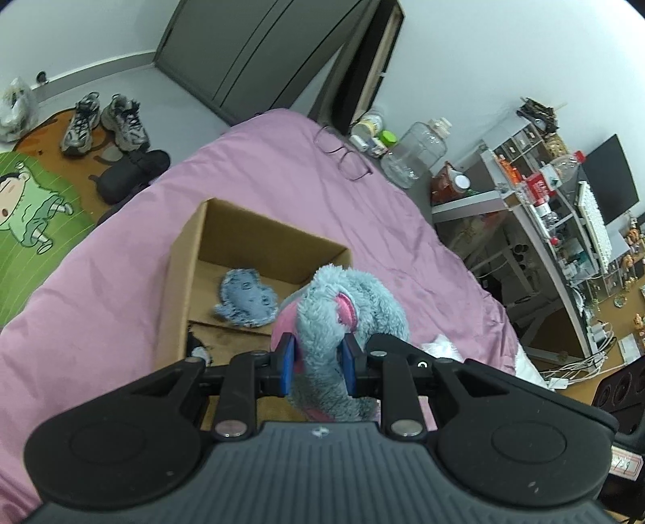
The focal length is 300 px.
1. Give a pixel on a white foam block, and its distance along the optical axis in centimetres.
No white foam block in view, so I can't say.
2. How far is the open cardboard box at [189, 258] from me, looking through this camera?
Roughly 20.5 cm.
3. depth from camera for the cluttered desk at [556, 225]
Roughly 77.3 cm.
